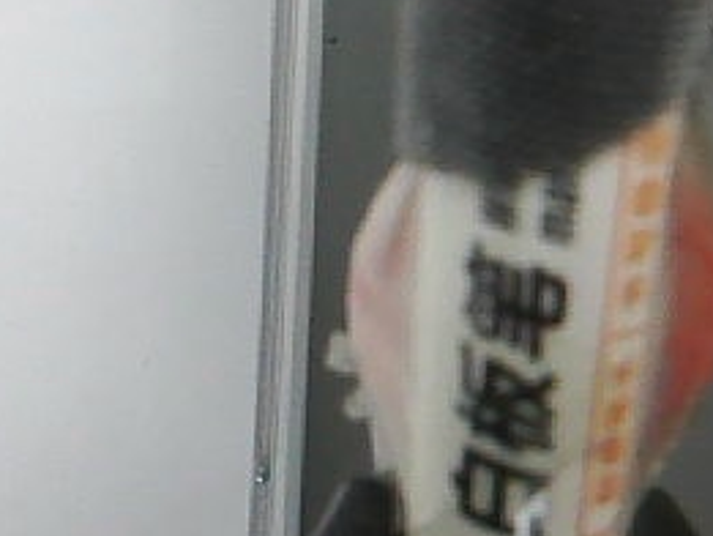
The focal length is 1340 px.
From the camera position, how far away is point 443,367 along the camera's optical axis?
0.09 metres

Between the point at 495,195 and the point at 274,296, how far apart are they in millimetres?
306

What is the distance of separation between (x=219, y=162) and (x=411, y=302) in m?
0.28

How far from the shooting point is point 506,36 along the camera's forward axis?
0.07 metres

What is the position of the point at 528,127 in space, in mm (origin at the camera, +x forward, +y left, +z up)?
(76, -10, 8)

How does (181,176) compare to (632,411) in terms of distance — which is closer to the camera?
(632,411)

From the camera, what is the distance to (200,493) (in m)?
0.37

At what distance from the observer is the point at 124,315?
346 mm

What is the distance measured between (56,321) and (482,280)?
0.862 ft

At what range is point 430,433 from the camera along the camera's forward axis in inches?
3.53

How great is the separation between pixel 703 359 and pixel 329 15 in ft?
0.99

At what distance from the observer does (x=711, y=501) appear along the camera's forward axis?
101.7 centimetres

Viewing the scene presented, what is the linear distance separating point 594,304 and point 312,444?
32.0 cm

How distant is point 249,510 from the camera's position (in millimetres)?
385

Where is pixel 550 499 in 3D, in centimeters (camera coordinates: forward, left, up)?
(8.8, -1.3, -1.5)

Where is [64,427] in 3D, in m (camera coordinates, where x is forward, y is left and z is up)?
(0.336, 0.070, -0.039)

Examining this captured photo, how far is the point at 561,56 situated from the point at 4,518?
278 millimetres

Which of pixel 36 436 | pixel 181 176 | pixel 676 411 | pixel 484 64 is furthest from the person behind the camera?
pixel 181 176

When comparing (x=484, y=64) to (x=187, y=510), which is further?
(x=187, y=510)

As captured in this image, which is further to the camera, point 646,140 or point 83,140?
point 83,140

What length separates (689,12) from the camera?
2.92 inches

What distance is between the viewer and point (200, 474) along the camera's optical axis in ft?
1.21

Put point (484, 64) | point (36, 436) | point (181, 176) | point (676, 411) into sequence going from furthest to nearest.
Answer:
point (181, 176) → point (36, 436) → point (676, 411) → point (484, 64)
